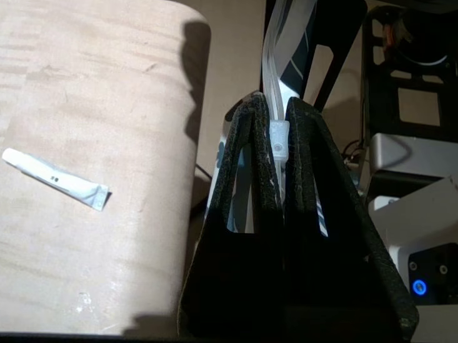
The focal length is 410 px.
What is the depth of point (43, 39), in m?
0.317
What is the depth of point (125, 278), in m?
0.260
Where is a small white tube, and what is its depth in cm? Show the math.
Location: (88, 192)
Opposite edges: (5, 150), (105, 200)
Span in the image = sqrt((105 - 5)^2 + (200 - 150)^2) = 112 px
True span: about 7.5 cm
Depth = focal length * true span / span in the image = 410 * 7.5 / 112 = 27.5 cm
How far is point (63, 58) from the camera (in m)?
0.314
